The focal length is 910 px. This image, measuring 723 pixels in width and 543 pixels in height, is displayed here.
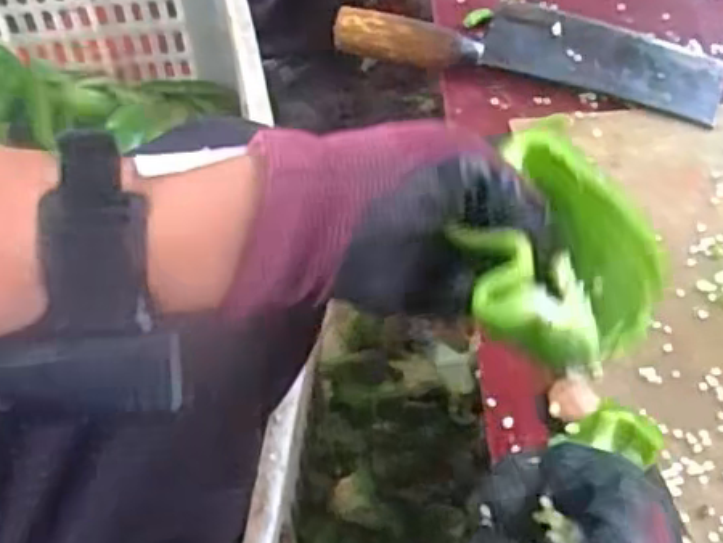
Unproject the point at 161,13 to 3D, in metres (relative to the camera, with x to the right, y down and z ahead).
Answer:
(-0.180, -0.239, 0.880)

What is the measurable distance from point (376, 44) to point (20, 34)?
42.0 cm

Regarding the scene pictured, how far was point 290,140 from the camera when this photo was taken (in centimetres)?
36.3

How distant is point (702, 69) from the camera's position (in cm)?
59.6

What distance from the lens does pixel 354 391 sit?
2.021 ft

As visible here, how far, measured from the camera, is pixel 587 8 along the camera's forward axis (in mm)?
636

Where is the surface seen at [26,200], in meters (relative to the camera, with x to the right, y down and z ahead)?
(-0.115, -0.025, 0.338)

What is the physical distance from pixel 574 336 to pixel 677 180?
0.742 ft

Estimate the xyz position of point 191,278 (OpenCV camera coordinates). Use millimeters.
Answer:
(-63, 3, 364)

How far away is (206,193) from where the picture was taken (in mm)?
355

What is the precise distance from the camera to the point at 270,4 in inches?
34.83

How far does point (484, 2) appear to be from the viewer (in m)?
0.650

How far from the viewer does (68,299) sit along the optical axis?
13.91 inches

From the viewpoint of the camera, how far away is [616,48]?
1.998 ft

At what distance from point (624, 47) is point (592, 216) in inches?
10.98
